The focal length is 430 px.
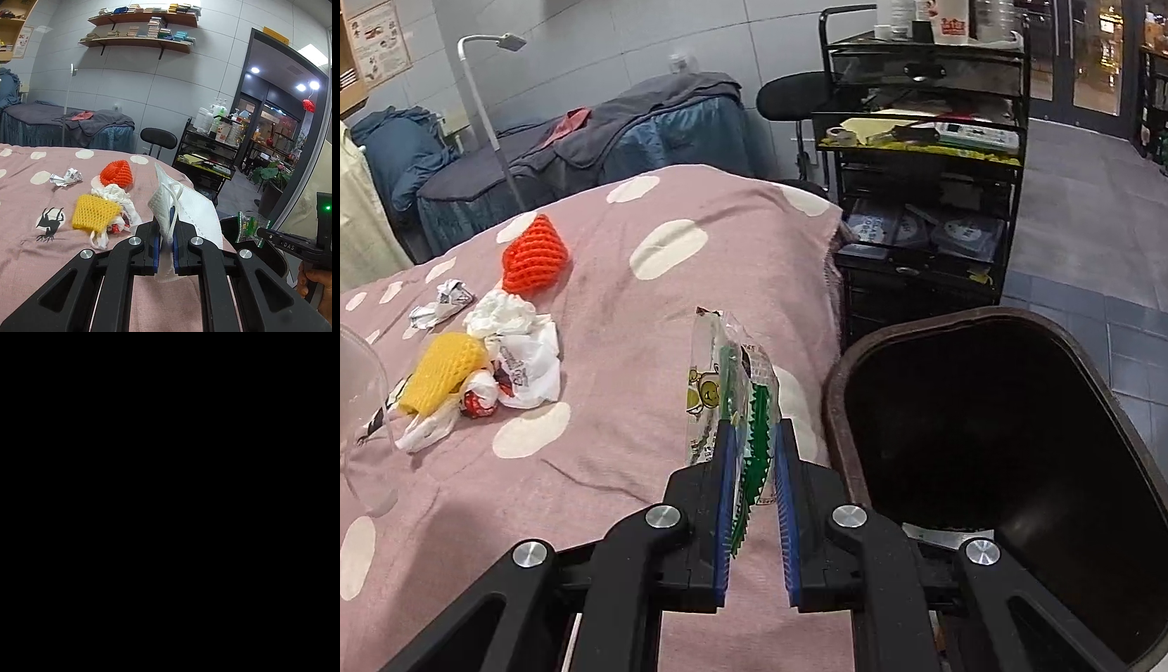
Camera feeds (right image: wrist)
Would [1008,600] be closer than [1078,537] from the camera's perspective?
Yes

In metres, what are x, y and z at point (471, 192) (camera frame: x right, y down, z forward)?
(-0.971, -0.488, 1.196)

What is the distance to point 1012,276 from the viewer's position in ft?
4.416

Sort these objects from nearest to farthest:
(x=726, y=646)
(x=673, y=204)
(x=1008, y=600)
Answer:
(x=1008, y=600)
(x=726, y=646)
(x=673, y=204)

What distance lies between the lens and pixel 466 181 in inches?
50.27

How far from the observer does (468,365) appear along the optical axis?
29.7 cm

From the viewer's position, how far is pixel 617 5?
1.212 metres

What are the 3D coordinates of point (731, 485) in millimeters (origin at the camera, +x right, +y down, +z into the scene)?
(-5, 33, 92)

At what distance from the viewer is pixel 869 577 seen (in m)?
0.063

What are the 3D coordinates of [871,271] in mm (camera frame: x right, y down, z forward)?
(212, -116, 757)

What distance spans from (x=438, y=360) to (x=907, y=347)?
39.1 cm

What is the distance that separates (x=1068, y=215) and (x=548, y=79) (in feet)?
8.905

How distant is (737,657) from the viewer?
0.132 m

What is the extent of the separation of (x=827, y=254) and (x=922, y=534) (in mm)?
334

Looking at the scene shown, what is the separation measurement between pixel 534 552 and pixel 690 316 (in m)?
0.232

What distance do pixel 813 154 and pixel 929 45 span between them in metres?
0.699

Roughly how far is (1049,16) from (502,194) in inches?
166.75

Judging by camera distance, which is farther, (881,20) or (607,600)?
(881,20)

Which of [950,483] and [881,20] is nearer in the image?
[950,483]

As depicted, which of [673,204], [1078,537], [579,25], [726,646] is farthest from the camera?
[579,25]

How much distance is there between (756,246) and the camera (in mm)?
348

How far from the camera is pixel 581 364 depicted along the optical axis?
337mm

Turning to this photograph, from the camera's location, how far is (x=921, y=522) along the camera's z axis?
18.54 inches
